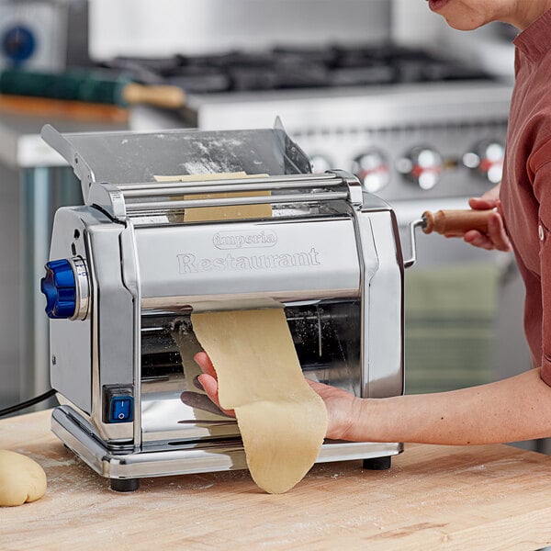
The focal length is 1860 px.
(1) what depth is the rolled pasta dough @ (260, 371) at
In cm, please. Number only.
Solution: 184.9
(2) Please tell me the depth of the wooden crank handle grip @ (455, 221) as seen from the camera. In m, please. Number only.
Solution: 2.075
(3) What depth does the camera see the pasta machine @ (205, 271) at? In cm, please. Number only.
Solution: 179.5
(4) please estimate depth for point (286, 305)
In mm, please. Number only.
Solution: 1852
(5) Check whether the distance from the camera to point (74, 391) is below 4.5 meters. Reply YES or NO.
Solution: YES
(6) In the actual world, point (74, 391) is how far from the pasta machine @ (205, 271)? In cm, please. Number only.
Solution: 19.0
